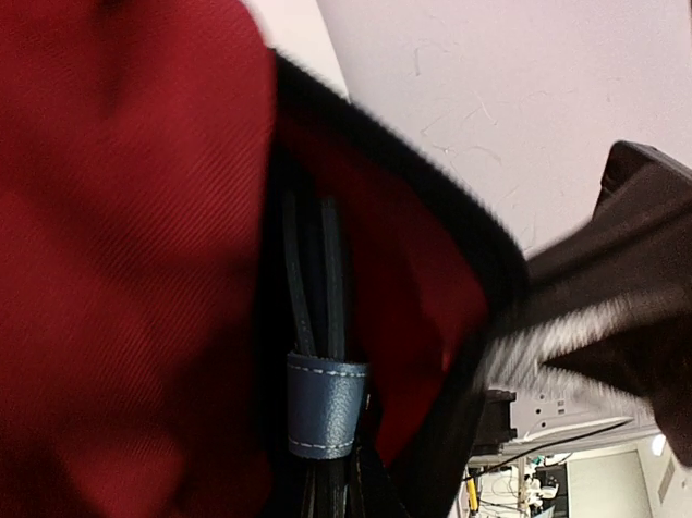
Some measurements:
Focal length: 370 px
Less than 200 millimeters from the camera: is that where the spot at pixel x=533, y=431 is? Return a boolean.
False

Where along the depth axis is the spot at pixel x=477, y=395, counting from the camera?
Approx. 72 millimeters.

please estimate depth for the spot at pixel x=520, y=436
Approx. 385 millimeters.

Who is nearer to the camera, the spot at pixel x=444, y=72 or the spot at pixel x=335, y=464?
The spot at pixel x=335, y=464.

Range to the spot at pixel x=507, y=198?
Approx. 525 millimeters.

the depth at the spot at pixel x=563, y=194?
Approx. 490 millimeters.

